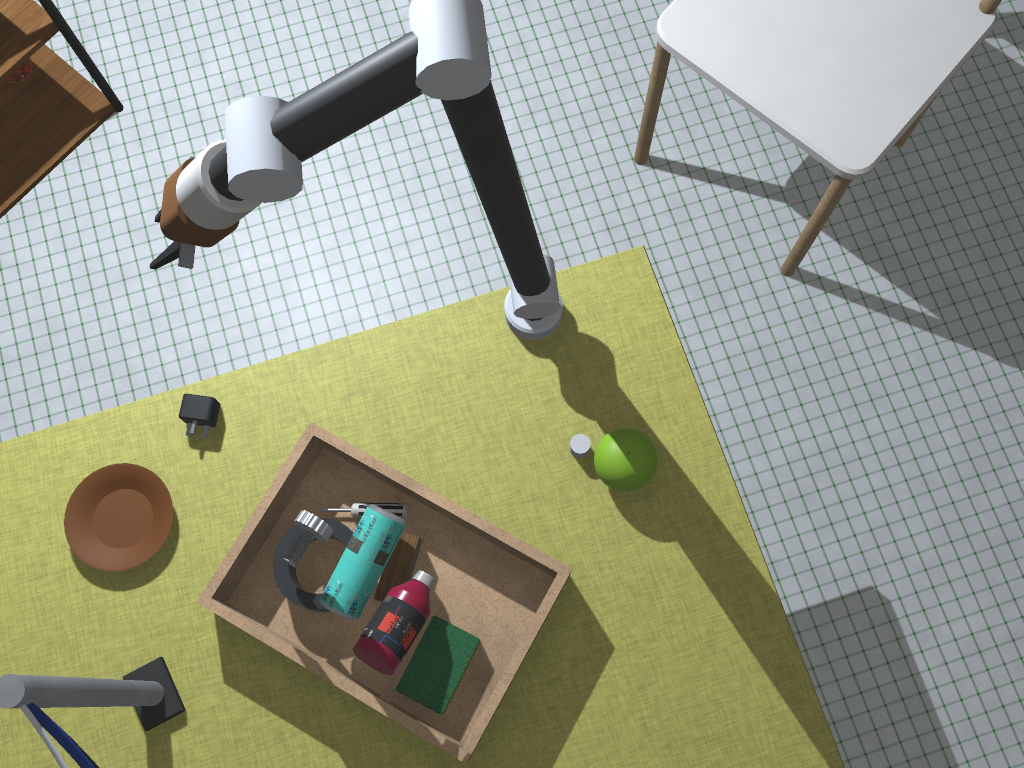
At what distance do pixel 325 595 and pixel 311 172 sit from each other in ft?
3.947

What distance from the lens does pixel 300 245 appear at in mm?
2241

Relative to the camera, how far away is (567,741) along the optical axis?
1364mm

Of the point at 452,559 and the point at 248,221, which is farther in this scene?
the point at 248,221

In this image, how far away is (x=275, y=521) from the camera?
4.699 ft

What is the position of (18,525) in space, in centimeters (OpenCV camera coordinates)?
(-64.8, 18.6, 144.6)

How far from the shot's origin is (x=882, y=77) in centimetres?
181.4

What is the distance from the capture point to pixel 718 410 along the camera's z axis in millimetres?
2136

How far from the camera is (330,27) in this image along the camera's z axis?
7.813 ft

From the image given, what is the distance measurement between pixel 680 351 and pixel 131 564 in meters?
0.774

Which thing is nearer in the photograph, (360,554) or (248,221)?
(360,554)

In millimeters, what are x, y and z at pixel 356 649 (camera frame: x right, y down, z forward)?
(-184, 313, 1300)

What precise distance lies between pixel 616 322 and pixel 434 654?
506 millimetres

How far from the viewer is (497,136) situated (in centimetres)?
100.1

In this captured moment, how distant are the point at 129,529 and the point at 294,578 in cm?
23.5

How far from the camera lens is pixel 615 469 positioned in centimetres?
138.7

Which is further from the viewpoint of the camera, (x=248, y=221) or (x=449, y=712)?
(x=248, y=221)
